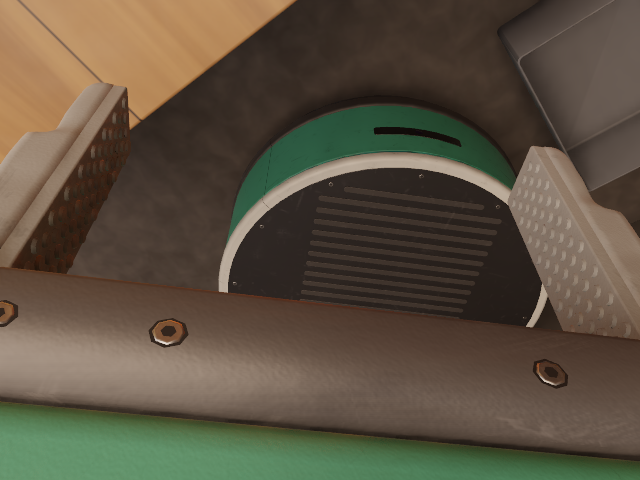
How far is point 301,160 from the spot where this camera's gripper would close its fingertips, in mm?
740

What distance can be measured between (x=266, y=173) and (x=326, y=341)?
888 millimetres

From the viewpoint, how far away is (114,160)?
14.5 cm

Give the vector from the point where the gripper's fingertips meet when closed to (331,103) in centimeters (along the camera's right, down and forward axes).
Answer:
(1.8, -21.8, 86.5)

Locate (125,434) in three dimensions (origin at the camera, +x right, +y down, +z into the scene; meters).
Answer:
(-0.020, 0.020, 0.060)

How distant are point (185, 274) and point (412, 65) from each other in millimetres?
692

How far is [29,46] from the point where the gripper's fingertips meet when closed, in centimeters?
19.2

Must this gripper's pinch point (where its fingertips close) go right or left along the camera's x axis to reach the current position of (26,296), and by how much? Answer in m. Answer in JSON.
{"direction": "left", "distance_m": 0.040}

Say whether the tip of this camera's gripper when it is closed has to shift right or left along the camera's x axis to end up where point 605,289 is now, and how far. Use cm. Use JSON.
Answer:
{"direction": "right", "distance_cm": 5.6}

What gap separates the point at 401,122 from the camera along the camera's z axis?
918 millimetres

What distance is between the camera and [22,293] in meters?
0.073

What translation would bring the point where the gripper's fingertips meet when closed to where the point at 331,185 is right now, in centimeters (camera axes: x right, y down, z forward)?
(1.4, -5.5, 69.4)

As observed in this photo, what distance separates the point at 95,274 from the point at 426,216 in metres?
0.829

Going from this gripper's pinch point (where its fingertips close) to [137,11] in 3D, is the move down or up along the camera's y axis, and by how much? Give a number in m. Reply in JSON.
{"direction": "up", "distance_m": 0.079}

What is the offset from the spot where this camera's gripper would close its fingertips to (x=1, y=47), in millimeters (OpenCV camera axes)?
(-155, -66, 112)

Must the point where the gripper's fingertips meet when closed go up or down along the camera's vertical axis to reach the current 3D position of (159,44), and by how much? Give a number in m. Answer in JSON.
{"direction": "up", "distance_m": 0.067}

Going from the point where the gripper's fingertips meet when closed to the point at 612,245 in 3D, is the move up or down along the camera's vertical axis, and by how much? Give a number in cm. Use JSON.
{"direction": "down", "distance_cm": 2.7}

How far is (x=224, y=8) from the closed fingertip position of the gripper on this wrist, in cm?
13.5

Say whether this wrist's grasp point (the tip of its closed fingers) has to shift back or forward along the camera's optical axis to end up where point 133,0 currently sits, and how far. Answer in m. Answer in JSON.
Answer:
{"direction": "forward", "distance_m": 0.098}

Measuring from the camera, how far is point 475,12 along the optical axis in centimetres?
96.0
